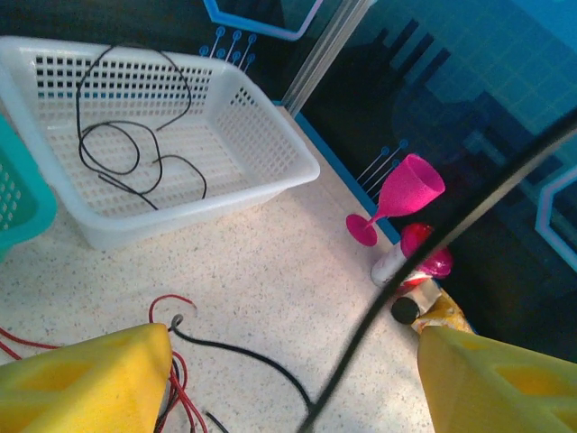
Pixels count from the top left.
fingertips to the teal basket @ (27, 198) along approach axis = 0.19 m.
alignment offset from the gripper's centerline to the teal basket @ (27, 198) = Left 0.22 m, then down 0.04 m.
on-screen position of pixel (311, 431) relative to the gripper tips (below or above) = Below.
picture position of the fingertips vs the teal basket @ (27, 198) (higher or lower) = Lower.
